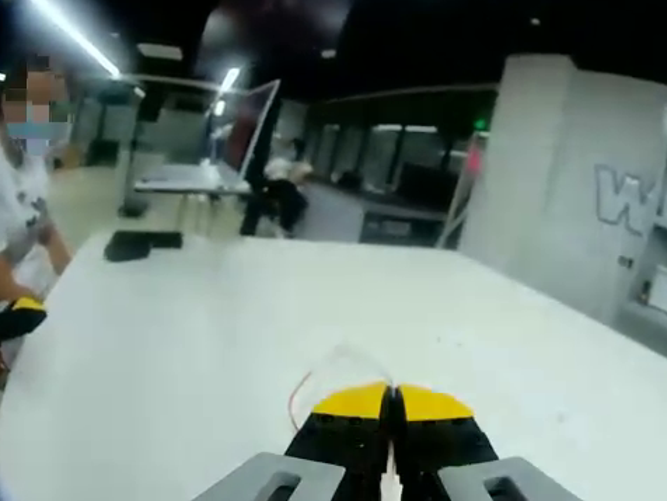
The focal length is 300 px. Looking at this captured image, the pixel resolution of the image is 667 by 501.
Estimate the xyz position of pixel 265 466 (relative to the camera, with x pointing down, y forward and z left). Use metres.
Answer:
(0.048, 0.053, 0.017)

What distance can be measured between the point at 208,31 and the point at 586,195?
9.121ft

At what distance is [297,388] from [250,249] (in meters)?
0.41

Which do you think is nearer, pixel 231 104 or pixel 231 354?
pixel 231 354

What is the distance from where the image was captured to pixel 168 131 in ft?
10.88

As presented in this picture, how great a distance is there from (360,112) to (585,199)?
3.40 meters

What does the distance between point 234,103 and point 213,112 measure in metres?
0.33

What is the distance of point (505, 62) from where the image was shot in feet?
7.49

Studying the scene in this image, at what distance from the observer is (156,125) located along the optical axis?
10.472ft

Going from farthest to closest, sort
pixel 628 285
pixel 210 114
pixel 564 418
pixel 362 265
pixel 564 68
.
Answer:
1. pixel 210 114
2. pixel 564 68
3. pixel 628 285
4. pixel 362 265
5. pixel 564 418

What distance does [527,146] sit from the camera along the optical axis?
215.2cm

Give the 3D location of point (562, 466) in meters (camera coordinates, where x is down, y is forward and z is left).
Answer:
(0.236, 0.179, -0.228)

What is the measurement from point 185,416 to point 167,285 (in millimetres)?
254

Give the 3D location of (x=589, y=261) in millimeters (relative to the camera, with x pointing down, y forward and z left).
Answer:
(100, 1770, -2070)

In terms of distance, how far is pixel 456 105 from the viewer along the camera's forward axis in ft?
9.76

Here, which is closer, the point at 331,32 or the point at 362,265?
the point at 331,32

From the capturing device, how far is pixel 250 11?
22.85 inches

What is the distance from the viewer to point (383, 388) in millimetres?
97

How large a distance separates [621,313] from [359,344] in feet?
8.08

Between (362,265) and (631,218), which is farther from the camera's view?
(631,218)

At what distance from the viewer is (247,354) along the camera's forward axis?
0.32 meters

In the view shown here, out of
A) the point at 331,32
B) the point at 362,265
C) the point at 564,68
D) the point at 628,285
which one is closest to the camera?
the point at 331,32

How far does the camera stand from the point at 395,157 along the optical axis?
373.7cm
